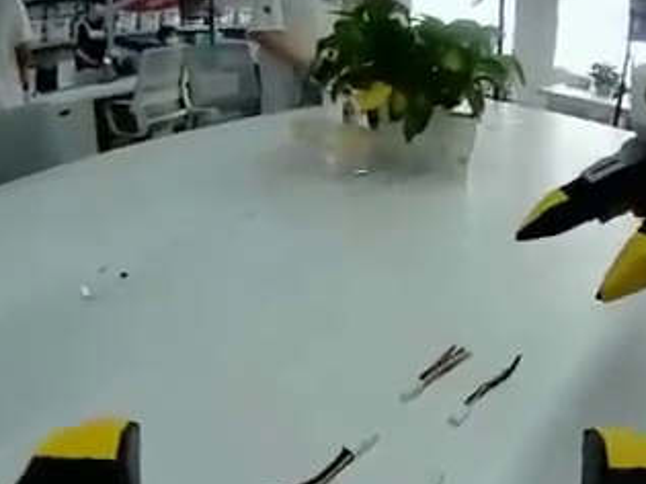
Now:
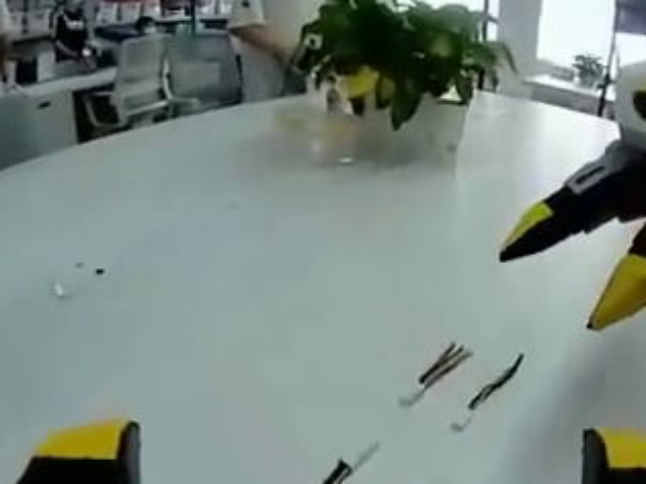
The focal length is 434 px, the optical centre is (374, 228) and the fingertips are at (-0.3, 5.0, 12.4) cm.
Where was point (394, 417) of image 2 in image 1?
[394, 411]
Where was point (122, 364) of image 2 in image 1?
[138, 360]
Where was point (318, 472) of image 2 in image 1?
[323, 458]
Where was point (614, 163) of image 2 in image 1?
[629, 157]
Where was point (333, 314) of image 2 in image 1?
[341, 318]
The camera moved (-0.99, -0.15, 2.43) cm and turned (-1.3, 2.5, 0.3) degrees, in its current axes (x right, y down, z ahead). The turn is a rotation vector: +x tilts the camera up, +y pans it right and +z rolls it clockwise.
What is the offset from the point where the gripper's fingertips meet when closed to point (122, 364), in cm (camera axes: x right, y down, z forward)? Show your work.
In image 1: (138, 360)
Lens distortion: too large to triangulate
Depth by eye ≈ 27.3 cm
Right of the camera ≈ -18.9 cm
Down from the camera ≈ 10.1 cm
From the fingertips = (right, down, depth) − fingertips = (-18.9, 10.1, 27.3) − (-0.3, 5.0, 12.4) = (-18.6, 5.1, 14.9) cm
Between the fingers? no
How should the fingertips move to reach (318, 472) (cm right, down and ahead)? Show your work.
In image 1: (323, 458)
Lens distortion: too large to triangulate
Depth by eye ≈ 21.8 cm
Right of the camera ≈ -3.2 cm
Down from the camera ≈ 13.9 cm
From the fingertips = (right, down, depth) − fingertips = (-3.2, 13.9, 21.8) − (-0.3, 5.0, 12.4) = (-2.9, 8.9, 9.4) cm
Between the fingers? no
